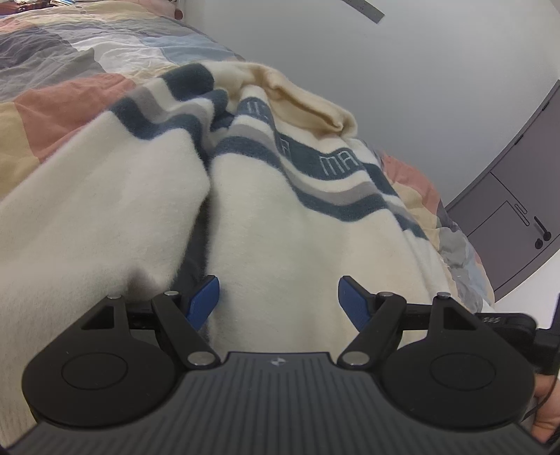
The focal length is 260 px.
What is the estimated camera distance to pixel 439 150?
1528 millimetres

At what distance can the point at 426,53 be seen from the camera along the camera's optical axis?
1193 millimetres

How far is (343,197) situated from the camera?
1.287 ft

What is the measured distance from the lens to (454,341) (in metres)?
0.059

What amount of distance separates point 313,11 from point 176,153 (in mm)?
1570

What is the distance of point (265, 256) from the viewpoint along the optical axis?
0.211m

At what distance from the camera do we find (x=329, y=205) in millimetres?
369

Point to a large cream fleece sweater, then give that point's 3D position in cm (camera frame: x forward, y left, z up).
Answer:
(298, 224), at (26.7, -1.5, -0.4)

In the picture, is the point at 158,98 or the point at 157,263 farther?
the point at 158,98

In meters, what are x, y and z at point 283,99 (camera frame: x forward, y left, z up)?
(0.520, -0.001, 0.257)

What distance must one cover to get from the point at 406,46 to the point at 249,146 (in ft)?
5.098

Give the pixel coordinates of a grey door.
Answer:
[518, 217]

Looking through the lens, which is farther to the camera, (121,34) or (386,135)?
(386,135)

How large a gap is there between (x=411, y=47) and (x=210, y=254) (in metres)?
1.688

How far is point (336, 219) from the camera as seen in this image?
0.351m

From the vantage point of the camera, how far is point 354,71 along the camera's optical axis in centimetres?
137.7

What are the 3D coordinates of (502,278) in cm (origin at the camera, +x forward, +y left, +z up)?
(109.4, -126.6, -33.4)

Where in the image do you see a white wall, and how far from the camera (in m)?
(438, 88), 1.299 m

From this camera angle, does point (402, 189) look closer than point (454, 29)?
Yes

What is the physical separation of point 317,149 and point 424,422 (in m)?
0.487
